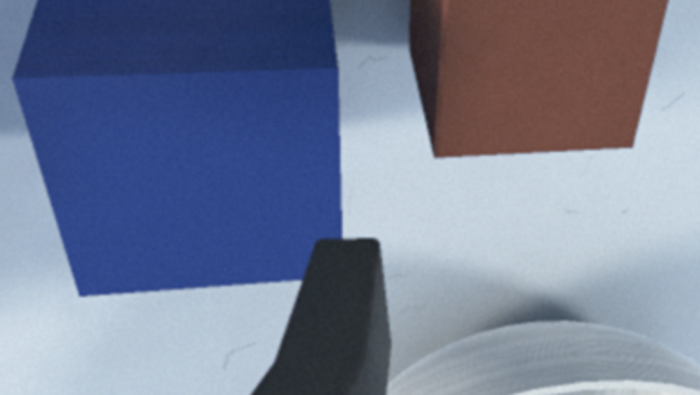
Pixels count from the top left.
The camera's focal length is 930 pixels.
| deeper of the cube @ (532, 9) and the point at (570, 182) | the point at (570, 182) |
| closer: the point at (309, 211) or the point at (37, 258) | the point at (309, 211) |
| depth reading for the point at (510, 48) | 16.4 centimetres |
